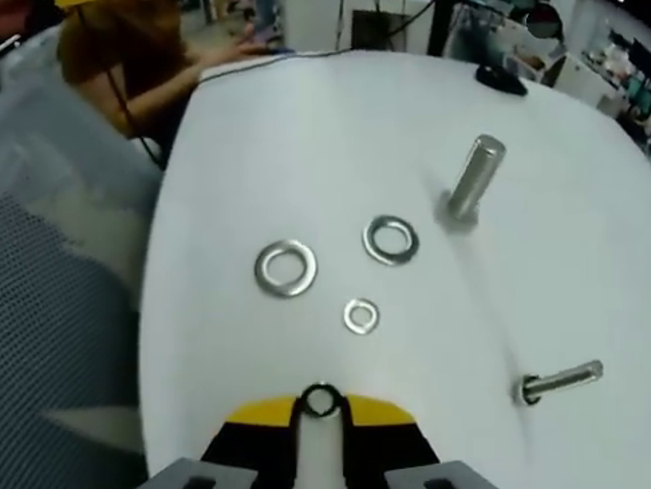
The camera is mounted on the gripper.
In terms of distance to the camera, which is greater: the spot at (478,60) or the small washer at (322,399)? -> The spot at (478,60) is the farther one.
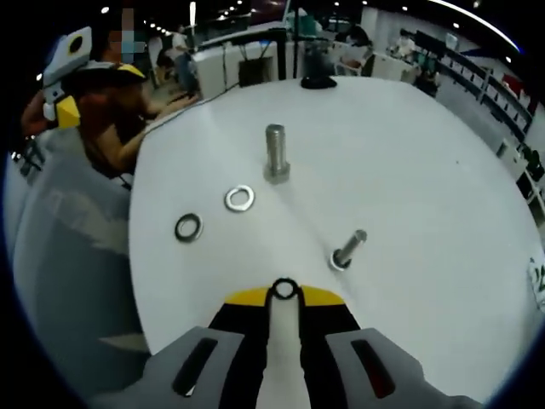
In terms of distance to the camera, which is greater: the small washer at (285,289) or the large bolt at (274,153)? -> The large bolt is the farther one.
